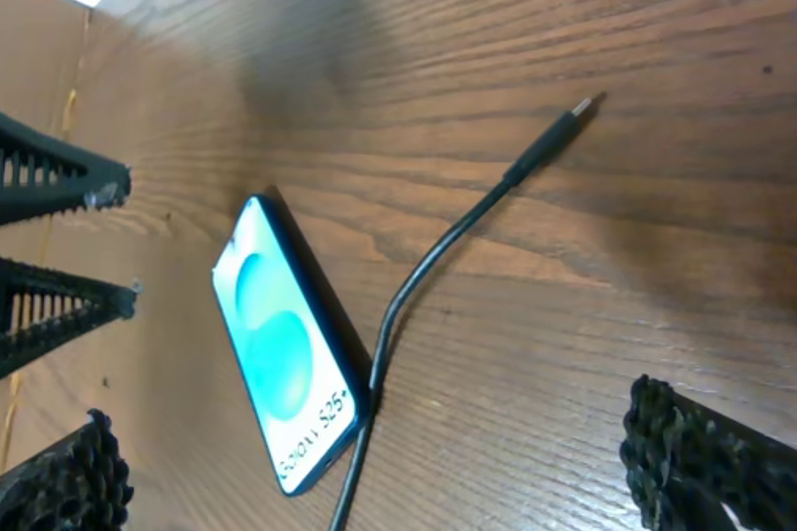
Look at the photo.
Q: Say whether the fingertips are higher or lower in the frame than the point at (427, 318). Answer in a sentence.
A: The fingertips are lower in the frame.
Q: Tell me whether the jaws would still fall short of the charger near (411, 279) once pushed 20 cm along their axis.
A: no
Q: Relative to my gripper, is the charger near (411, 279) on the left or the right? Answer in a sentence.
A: Horizontally, the charger near (411, 279) is offset from the gripper to the right.
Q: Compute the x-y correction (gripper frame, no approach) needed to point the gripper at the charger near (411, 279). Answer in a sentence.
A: The in-plane displacement from the gripper axis to the charger near (411, 279) amounts to 2.2 cm right and 2.1 cm down.
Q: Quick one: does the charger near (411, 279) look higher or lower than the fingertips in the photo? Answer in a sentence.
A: In the photo, the charger near (411, 279) appears higher than the fingertips.
